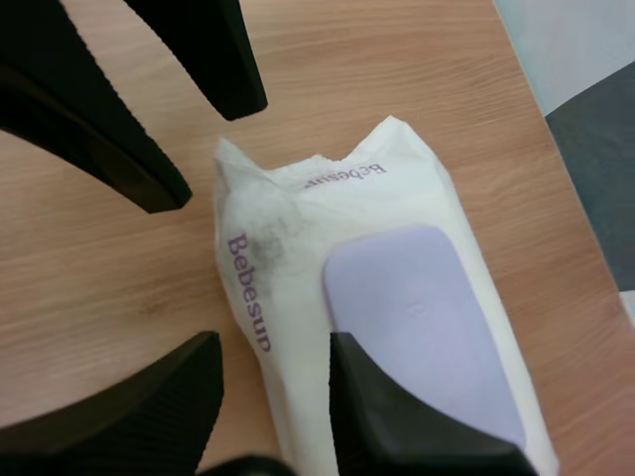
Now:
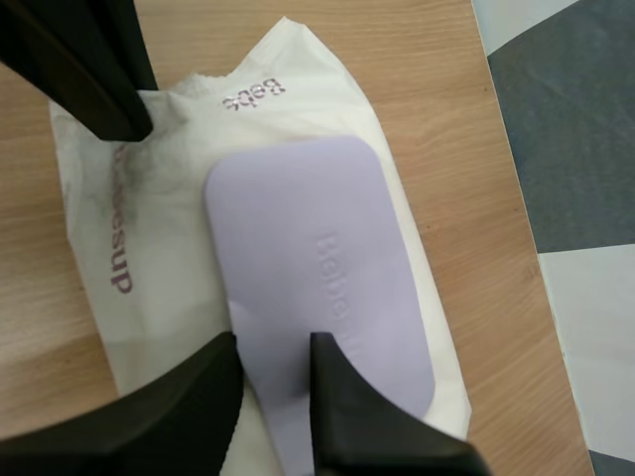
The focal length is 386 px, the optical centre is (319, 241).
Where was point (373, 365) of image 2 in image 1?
[472, 383]
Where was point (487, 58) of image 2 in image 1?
[545, 118]
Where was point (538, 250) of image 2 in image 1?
[619, 288]
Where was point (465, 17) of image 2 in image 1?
[521, 86]
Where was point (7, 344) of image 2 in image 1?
hidden
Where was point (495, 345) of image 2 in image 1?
[584, 382]
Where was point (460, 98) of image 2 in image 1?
[524, 156]
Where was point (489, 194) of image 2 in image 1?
[561, 238]
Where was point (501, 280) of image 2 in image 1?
[583, 318]
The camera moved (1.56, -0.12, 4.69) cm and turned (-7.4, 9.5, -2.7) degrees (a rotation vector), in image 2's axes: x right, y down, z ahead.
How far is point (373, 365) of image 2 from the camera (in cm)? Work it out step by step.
Same point in image 1: (472, 383)
Lens distortion: small
Corrected for the turn = (472, 383) rotated by (7.4, -9.5, 2.7) degrees = (393, 328)
Parallax in y = 328 - 365 = -37 px
Pixels from centre = 328 - 241 = 87 px
Depth = (focal length · move down - pixels from centre · move ahead) / parallax = (386 · (-0.12) - 87 · 4.69) / (-37) = (-46.32 - 408.03) / (-37) = -454.35 / (-37) = 12.3 cm
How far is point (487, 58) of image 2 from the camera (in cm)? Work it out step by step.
Same point in image 1: (545, 118)
Lens distortion: small
Corrected for the turn = (545, 118) rotated by (7.4, -9.5, 2.7) degrees = (480, 82)
Parallax in y = 82 - 58 = 24 px
Pixels from centre = 82 - 241 = -159 px
Depth = (focal length · move down - pixels from centre · move ahead) / parallax = (386 · (-0.12) - (-159) · 4.69) / 24 = (-46.32 - (-745.71)) / 24 = 699.39 / 24 = 29.1 cm
